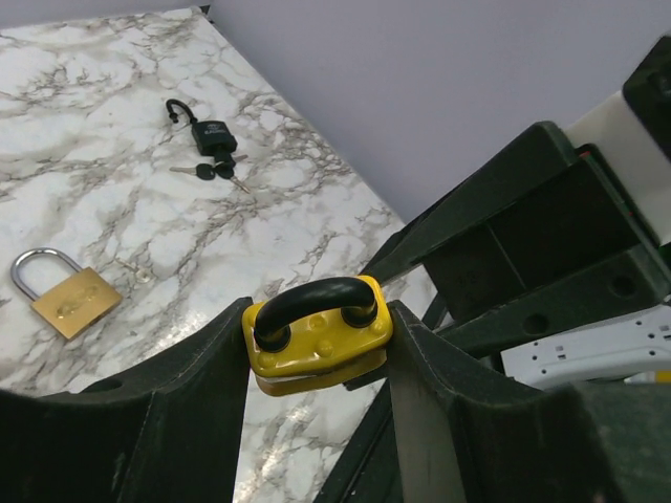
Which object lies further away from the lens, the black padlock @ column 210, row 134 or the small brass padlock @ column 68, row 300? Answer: black padlock
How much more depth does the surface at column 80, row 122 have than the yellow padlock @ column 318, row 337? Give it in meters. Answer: 0.417
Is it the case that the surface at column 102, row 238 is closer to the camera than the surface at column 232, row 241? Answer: yes
